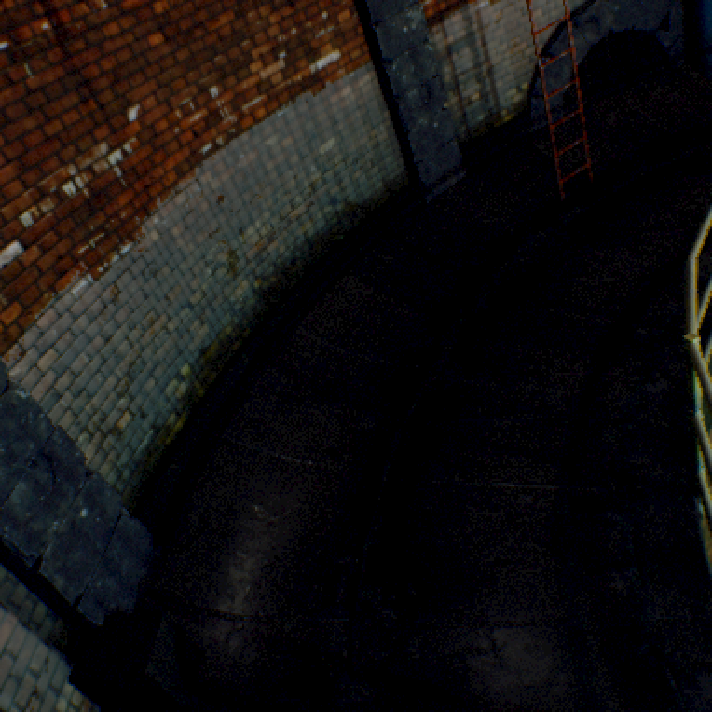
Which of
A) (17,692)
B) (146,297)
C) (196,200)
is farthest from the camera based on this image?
(196,200)

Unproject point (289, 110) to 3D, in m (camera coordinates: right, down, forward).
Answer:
(-0.65, -2.37, 5.51)

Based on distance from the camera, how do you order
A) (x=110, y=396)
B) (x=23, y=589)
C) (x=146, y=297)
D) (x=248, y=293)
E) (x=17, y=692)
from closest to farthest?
(x=17, y=692) < (x=23, y=589) < (x=110, y=396) < (x=146, y=297) < (x=248, y=293)

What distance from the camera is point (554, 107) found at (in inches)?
290

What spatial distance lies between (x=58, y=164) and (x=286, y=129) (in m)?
2.40

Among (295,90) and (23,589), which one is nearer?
(23,589)

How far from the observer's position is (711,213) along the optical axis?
3.76 meters

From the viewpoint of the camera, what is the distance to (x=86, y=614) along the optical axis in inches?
134

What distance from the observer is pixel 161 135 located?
4.45 m

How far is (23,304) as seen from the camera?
3454 millimetres

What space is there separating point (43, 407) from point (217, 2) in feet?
11.6

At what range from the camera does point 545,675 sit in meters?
3.29

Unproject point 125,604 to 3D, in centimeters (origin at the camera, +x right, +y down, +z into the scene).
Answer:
(-142, 150, 371)

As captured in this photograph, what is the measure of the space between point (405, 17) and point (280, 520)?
16.4ft

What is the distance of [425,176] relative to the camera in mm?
6752

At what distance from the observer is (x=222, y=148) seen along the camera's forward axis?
16.3 ft

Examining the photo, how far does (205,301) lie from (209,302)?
46 millimetres

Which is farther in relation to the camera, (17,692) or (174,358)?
(174,358)

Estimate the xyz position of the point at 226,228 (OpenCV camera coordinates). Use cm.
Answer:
(-116, -115, 513)

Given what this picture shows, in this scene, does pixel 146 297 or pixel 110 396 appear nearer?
pixel 110 396

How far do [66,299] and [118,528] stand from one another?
149 centimetres

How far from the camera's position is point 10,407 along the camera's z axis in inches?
122

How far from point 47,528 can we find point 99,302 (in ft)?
4.98
